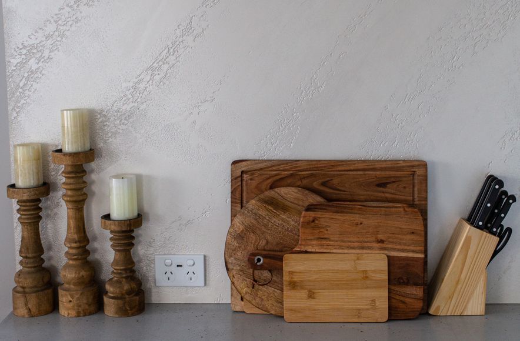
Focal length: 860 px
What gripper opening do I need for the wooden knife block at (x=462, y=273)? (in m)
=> 0.11 meters
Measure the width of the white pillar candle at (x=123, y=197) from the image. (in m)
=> 0.06 meters
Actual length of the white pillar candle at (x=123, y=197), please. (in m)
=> 0.10 meters
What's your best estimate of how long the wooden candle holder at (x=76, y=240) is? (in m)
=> 0.37 meters
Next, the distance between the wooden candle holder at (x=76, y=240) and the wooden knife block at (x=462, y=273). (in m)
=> 0.87 meters
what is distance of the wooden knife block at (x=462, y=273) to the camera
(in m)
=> 1.92 meters
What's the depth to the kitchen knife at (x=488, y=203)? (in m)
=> 1.90 meters
